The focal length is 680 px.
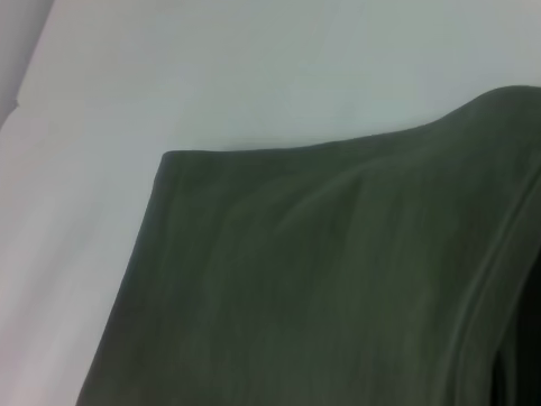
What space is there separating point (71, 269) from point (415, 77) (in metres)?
0.307

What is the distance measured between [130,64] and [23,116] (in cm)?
21.4

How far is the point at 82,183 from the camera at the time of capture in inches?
21.86

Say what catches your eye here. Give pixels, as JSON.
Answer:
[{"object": "shirt", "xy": [333, 292]}]

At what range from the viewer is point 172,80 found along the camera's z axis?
510 millimetres

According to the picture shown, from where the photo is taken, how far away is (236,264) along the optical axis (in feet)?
1.136

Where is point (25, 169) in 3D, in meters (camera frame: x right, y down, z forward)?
(-0.234, -0.032, 0.668)

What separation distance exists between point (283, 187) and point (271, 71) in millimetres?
96

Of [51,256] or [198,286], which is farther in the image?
[51,256]

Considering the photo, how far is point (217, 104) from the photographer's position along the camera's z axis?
17.45 inches

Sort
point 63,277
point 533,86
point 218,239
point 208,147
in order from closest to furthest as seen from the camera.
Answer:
point 533,86 < point 218,239 < point 208,147 < point 63,277

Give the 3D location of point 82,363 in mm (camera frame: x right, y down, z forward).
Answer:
(-118, 102, 442)

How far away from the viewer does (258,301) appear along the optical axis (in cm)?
32.3

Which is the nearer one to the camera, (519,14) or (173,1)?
(519,14)

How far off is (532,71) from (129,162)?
0.319 metres

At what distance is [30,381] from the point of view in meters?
0.482

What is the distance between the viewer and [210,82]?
0.462 m

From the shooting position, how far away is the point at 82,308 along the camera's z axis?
47.1 cm
